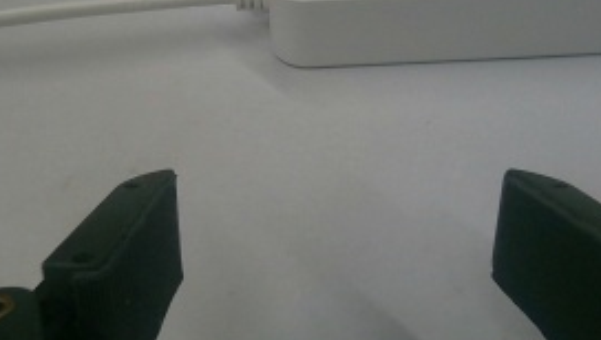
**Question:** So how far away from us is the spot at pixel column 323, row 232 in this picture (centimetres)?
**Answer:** 14.7

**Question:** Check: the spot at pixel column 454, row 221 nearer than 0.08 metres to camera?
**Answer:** no

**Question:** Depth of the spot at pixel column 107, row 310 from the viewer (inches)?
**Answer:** 2.6

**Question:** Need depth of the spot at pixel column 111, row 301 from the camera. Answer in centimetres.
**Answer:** 6.5

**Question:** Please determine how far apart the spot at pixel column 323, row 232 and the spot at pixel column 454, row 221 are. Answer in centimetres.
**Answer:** 4.0

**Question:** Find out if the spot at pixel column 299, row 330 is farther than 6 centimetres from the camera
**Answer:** yes

